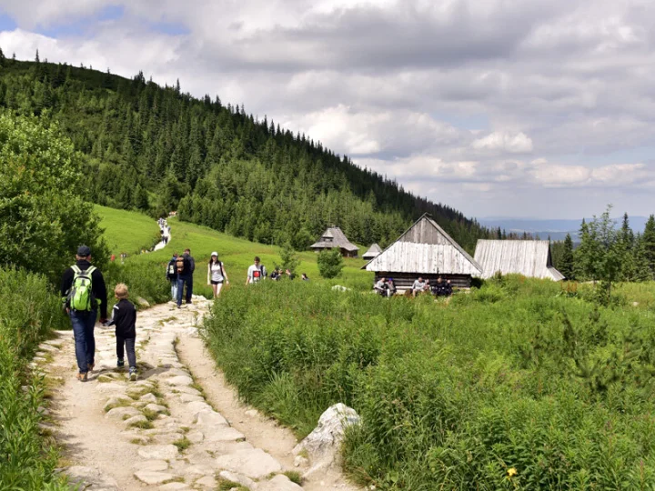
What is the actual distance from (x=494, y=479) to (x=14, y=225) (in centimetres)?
1563

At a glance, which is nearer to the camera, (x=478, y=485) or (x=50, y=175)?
(x=478, y=485)

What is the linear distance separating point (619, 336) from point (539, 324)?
1554mm

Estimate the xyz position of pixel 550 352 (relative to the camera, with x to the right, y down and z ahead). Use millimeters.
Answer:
(3778, 1810, 8533)

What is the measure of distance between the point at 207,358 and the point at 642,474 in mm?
8931

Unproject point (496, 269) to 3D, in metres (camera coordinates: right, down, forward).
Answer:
(15.60, 2.24, 46.66)

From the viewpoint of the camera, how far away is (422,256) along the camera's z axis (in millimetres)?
36631

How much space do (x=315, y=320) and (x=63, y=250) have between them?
42.6 ft

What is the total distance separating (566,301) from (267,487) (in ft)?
48.4

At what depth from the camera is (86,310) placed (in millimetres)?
8483

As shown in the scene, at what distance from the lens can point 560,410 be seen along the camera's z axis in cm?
480

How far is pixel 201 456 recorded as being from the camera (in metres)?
5.96

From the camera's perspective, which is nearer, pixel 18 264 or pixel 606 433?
pixel 606 433

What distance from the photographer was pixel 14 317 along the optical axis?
900 centimetres

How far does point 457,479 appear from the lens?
455cm

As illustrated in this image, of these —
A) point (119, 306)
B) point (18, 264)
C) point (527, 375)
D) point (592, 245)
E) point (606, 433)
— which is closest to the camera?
point (606, 433)

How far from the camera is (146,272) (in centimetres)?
1971

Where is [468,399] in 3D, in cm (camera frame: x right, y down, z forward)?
(143, 156, 511)

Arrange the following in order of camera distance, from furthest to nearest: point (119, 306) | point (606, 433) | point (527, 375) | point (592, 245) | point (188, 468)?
point (592, 245) > point (119, 306) > point (527, 375) > point (188, 468) > point (606, 433)

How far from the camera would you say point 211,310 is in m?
12.7

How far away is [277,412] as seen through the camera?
23.9 ft

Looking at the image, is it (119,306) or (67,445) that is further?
(119,306)

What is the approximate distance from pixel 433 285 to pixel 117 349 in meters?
28.8
